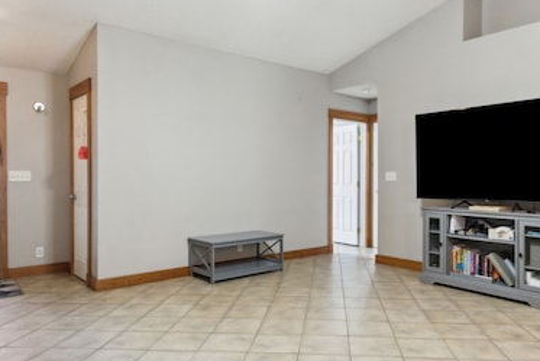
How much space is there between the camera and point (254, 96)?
17.6 ft

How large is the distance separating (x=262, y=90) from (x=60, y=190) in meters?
2.65

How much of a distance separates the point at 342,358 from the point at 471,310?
151 cm

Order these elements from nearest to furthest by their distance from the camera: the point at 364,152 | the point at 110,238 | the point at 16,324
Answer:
the point at 16,324, the point at 110,238, the point at 364,152

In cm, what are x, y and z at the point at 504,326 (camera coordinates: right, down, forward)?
(177, 110, 311)

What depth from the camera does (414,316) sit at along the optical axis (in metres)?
3.40

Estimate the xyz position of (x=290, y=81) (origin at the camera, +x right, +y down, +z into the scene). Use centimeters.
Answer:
(29, -130, 570)

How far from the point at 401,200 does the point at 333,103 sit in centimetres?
185

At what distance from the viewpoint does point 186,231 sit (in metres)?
4.85

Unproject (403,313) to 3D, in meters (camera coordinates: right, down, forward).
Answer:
(1.11, 1.10, 3.48)

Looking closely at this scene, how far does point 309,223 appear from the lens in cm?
593

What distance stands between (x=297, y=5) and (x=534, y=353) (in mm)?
3635

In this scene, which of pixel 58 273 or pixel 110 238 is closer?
pixel 110 238

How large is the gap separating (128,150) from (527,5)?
4371 mm

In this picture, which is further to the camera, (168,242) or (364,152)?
(364,152)

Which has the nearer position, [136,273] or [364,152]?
[136,273]

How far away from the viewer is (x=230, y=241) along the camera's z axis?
4.64 metres

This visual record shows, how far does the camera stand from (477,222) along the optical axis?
4141mm

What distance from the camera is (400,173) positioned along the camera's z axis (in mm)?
5106

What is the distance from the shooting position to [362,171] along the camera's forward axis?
6.59 m

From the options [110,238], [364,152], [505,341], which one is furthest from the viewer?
[364,152]

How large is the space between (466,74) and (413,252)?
6.88 feet

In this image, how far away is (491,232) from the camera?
12.6 feet
